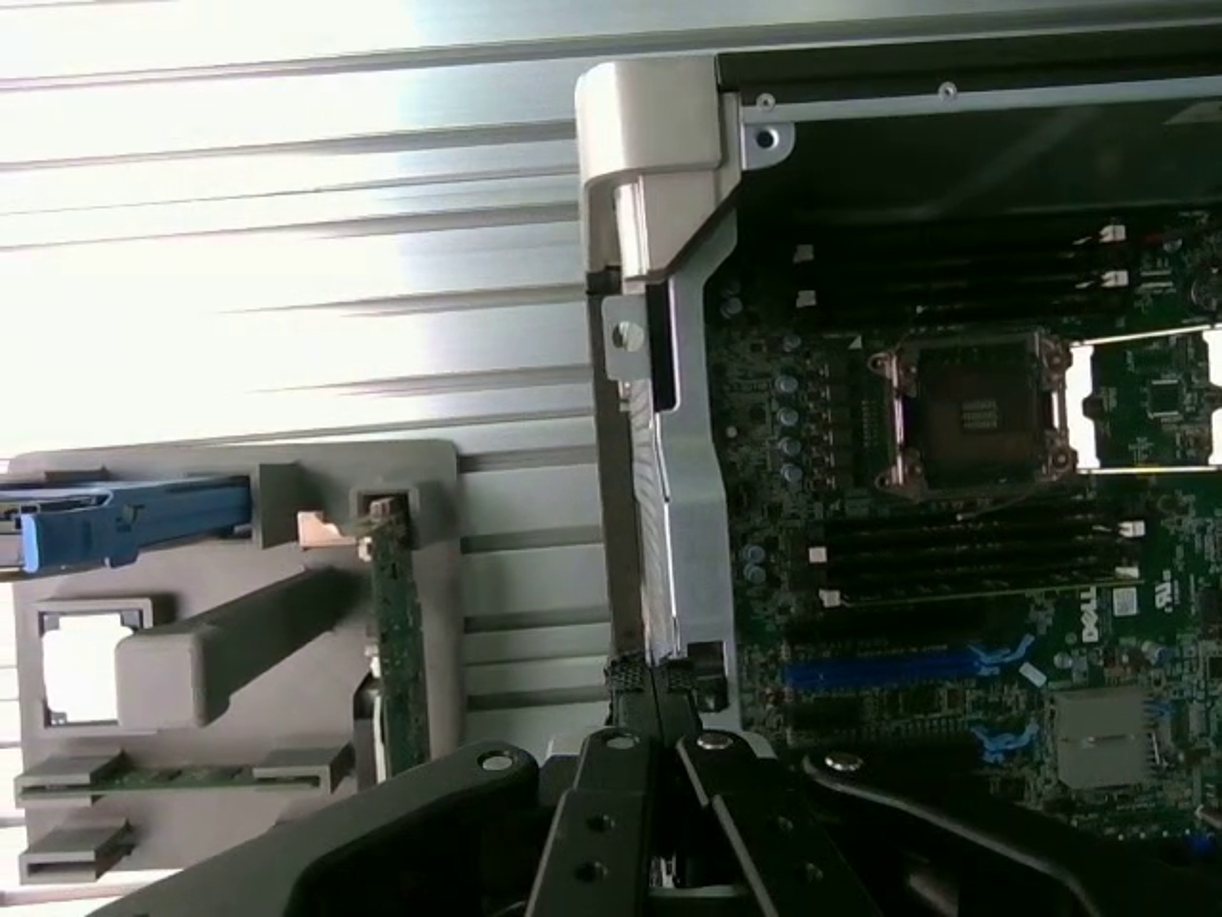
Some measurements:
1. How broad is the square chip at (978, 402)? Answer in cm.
That'd be about 8.2 cm.
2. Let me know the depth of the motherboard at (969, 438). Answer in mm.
That's 352 mm.
